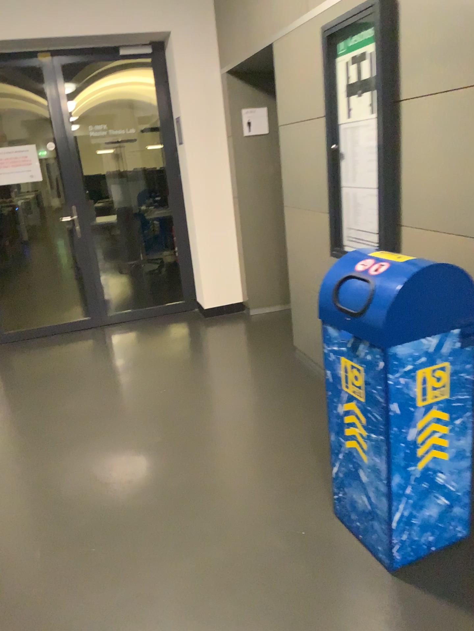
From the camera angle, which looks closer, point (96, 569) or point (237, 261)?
point (96, 569)

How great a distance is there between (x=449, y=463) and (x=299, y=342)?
226cm

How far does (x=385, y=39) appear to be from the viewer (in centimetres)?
214

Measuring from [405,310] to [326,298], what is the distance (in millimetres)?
428

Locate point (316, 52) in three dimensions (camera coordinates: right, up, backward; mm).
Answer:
(442, 1419, -2887)

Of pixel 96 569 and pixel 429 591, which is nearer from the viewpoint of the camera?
pixel 429 591

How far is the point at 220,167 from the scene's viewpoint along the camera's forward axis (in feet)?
15.1

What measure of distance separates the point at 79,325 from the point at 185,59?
2524 millimetres

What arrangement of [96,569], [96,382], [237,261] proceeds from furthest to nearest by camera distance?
[237,261] > [96,382] > [96,569]

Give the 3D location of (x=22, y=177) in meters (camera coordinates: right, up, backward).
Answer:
(-1.81, 1.11, -4.43)

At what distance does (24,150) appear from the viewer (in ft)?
14.8

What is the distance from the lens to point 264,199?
4.52 metres

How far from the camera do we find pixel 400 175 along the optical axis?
7.46ft

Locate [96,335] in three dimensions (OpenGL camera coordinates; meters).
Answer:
(-1.23, -0.24, -4.61)

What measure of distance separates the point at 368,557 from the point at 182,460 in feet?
3.40

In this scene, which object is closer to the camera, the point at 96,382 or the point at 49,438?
the point at 49,438

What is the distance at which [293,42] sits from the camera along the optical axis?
10.1ft

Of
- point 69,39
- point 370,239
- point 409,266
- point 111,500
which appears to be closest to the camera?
point 409,266

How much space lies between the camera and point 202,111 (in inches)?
177

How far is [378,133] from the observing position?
7.70 feet

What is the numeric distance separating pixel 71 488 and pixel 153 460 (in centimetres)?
40

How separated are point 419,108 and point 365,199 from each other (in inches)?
23.2

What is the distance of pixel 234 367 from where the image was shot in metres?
3.66
